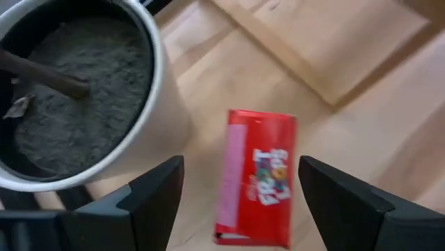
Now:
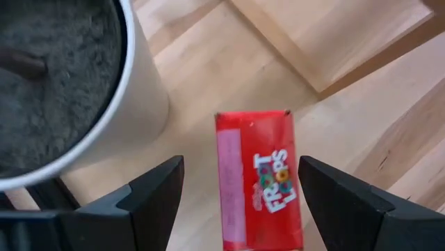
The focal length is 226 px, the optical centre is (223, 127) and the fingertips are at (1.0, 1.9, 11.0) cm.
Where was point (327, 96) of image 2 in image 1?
[341, 109]
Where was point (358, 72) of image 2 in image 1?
[368, 82]
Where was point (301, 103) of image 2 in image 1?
[315, 116]
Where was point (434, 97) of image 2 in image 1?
out of view
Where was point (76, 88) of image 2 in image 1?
[112, 104]
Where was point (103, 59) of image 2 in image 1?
[135, 79]
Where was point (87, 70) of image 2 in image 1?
[122, 88]
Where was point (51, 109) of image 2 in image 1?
[90, 123]
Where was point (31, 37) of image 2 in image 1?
[77, 65]
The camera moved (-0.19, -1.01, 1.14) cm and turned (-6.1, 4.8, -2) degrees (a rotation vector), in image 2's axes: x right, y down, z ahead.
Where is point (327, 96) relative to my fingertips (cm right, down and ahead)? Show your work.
Same point in image 1: (341, 109)
Lens distortion: small
With the camera's turn undone = (341, 109) rotated by (6.1, -4.8, 2) degrees = (320, 89)
Parallax in x = 320 − 327 = -7 px, too small to triangulate
Depth by eye ≈ 22.5 cm
Right of the camera = (x − centre x) × depth / focal length = (327 − 223) × 22.5 / 226 = 10.4 cm
Down from the camera = (y − centre y) × depth / focal length = (96 − 127) × 22.5 / 226 = -3.1 cm
From the fingertips = (right, down, depth) − fingertips = (10.4, -3.1, 22.5) − (1.0, 1.9, 11.0) = (9.4, -5.0, 11.5) cm
If I closed now, would that point be between the fingertips? no
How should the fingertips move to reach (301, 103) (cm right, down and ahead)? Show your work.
Same point in image 1: (315, 116)
Lens distortion: small
With the camera's turn undone = (315, 116) rotated by (6.1, -4.8, 2) degrees = (295, 95)
Parallax in y = 95 − 103 = -8 px, too small to triangulate
Depth by eye ≈ 23.6 cm
Right of the camera = (x − centre x) × depth / focal length = (301 − 223) × 23.6 / 226 = 8.1 cm
Down from the camera = (y − centre y) × depth / focal length = (103 − 127) × 23.6 / 226 = -2.5 cm
From the fingertips = (right, down, depth) − fingertips = (8.1, -2.5, 23.6) − (1.0, 1.9, 11.0) = (7.1, -4.4, 12.6) cm
If I closed now, would that point be between the fingertips? no
